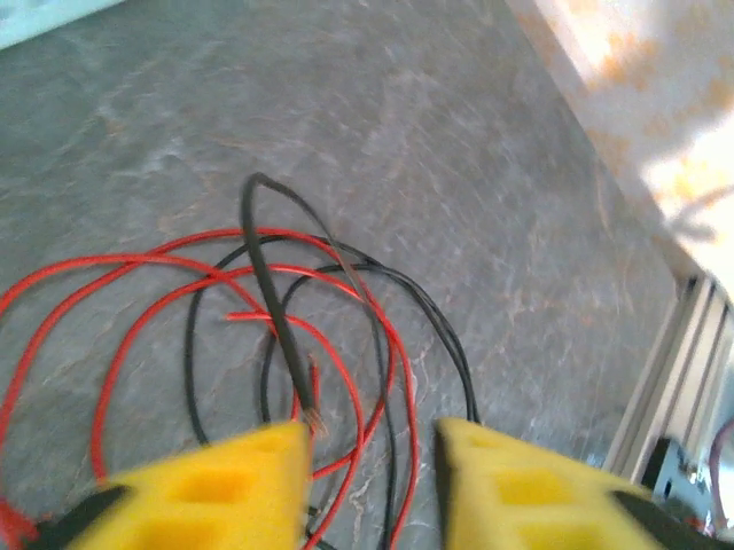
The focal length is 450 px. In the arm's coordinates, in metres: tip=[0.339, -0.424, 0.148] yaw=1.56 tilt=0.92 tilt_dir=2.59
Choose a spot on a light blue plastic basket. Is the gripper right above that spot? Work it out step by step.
Light blue plastic basket: pixel (24, 22)
Going straight down, the gripper lands at: (209, 429)
Error right in the image ≈ -0.093 m
Error up in the image ≈ 0.160 m
Image right, in the arm's axes = (cos(yaw), sin(yaw)) = (cos(1.56), sin(1.56)) = (0.011, 1.000)
Image up, in the arm's axes = (-sin(yaw), cos(yaw)) = (-1.000, 0.011)
Move = error right · image right + error up · image up = -0.093 · (0.011, 1.000) + 0.160 · (-1.000, 0.011) = (-0.161, -0.091) m
Target = tip + move = (0.339, -0.424) + (-0.161, -0.091) = (0.178, -0.515) m
Distance to move = √((-0.161)² + (-0.091)²) = 0.185 m
Lined up (within 0.02 m)? 0.185 ≥ 0.02, so no
